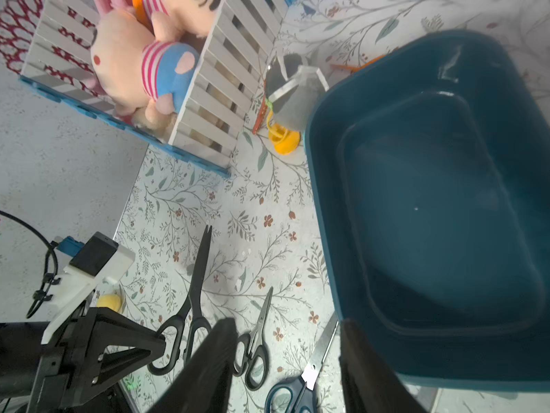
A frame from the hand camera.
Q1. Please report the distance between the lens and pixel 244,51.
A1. 37.2 centimetres or so.

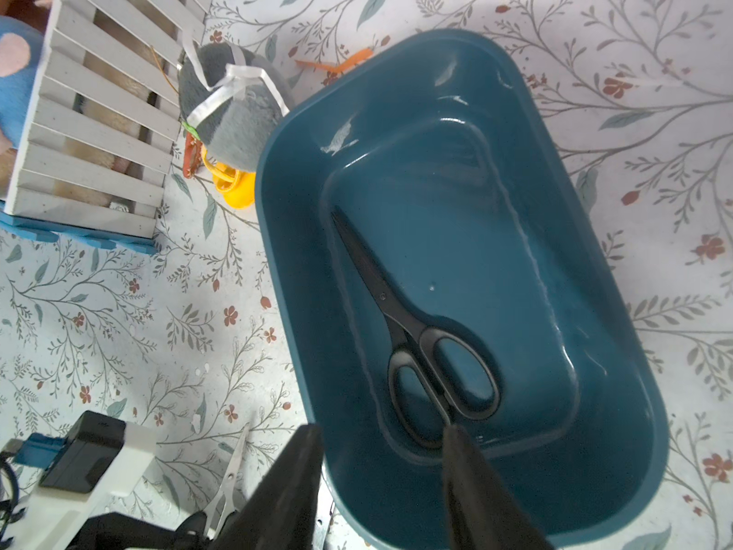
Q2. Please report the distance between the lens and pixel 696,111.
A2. 17.7 centimetres or so.

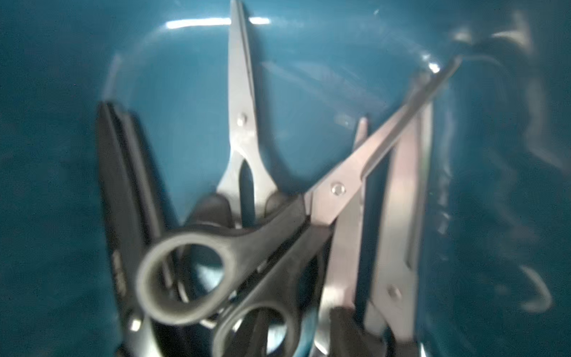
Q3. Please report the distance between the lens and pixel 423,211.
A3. 9.0 centimetres or so.

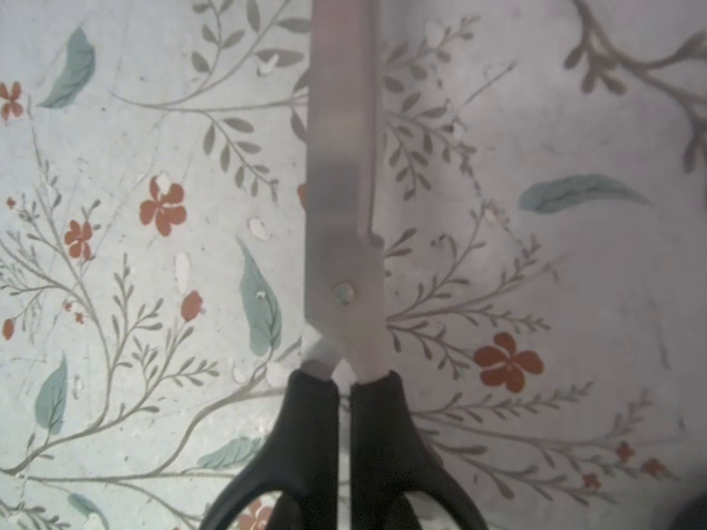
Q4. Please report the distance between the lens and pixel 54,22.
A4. 13.2 centimetres or so.

